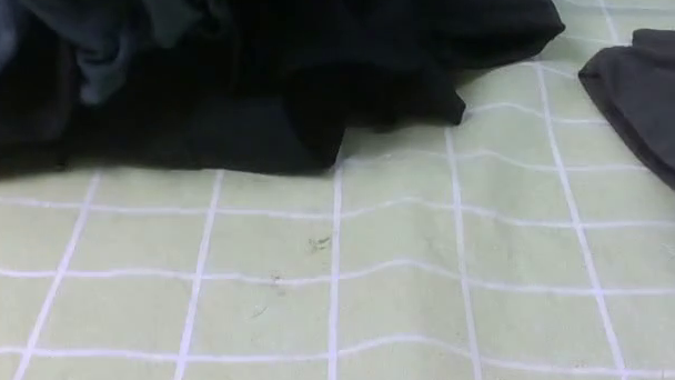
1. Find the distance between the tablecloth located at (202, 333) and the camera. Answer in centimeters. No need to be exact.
33
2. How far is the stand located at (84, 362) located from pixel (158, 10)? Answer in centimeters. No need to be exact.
not in view
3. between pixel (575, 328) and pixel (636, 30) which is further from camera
pixel (636, 30)
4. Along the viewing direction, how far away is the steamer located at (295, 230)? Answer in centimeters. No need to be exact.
not in the image
